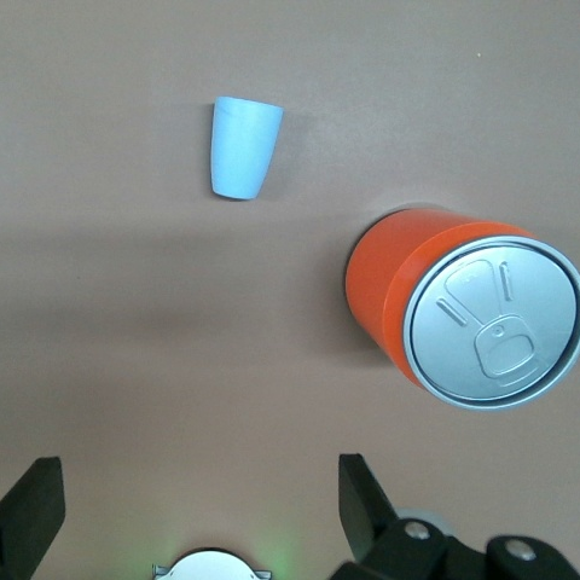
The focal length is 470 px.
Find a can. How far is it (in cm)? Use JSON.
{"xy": [475, 307], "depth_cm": 41.6}
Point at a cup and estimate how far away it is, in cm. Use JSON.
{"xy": [247, 126], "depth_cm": 50.5}
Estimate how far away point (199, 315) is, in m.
0.632
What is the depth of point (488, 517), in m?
0.694
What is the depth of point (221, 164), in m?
0.537
